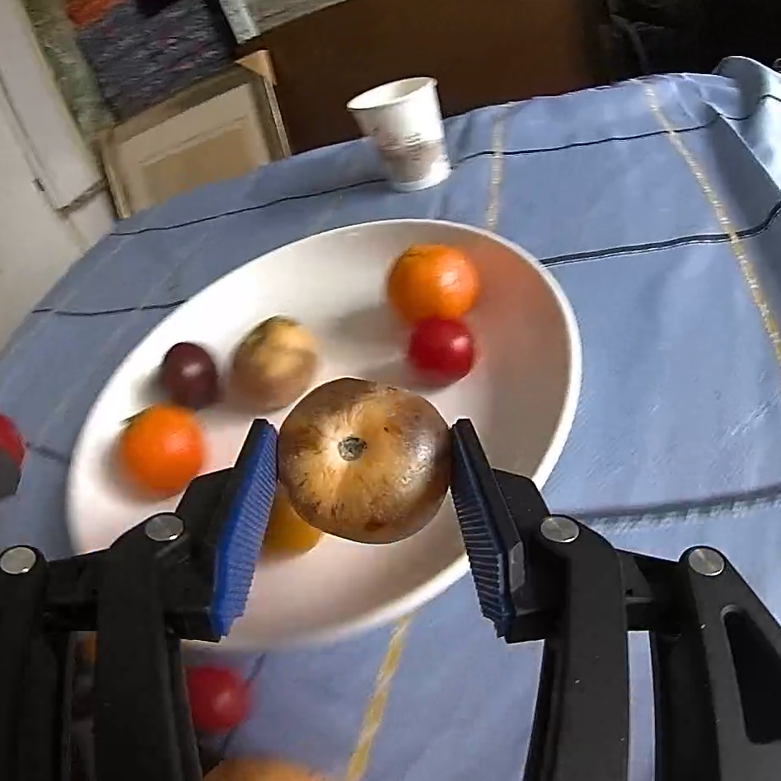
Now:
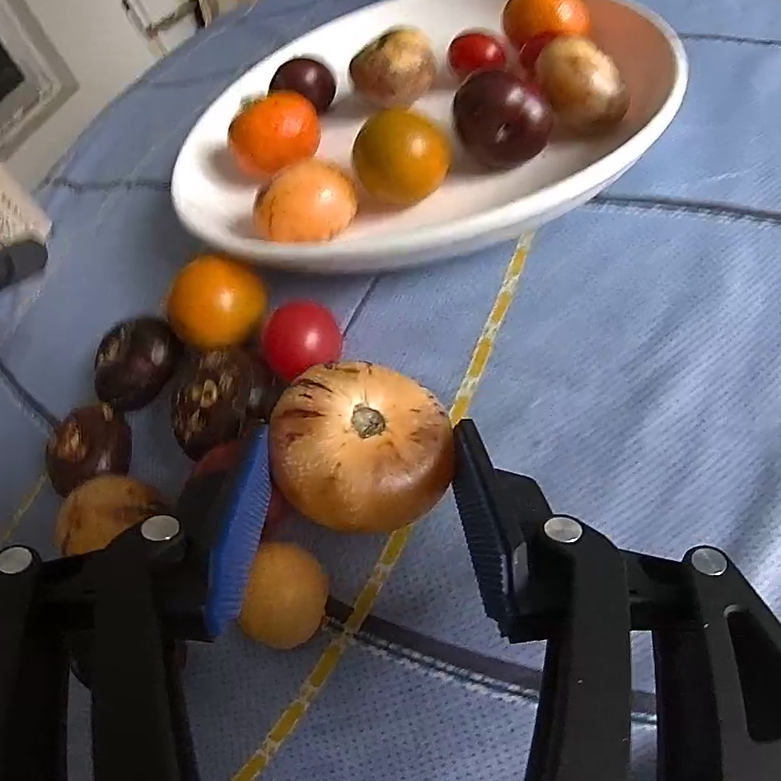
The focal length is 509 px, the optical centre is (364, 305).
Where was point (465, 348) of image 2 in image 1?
[362, 696]
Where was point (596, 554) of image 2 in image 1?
on the gripper
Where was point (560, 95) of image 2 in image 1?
hidden
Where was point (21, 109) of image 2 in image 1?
out of view
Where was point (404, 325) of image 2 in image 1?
[305, 672]
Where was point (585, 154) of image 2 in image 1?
hidden
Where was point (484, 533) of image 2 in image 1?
on the gripper
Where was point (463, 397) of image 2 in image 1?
[364, 742]
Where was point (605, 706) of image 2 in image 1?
on the gripper
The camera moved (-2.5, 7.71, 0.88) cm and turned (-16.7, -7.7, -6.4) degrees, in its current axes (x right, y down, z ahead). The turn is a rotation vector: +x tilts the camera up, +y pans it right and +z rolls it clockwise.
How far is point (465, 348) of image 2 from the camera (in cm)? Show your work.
In image 1: (362, 696)
Lens distortion: too large to triangulate
Estimated depth ~ 16.2 cm
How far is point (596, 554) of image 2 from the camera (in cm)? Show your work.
In image 1: it moves with the camera, so can't triangulate
Estimated depth ~ 6.9 cm
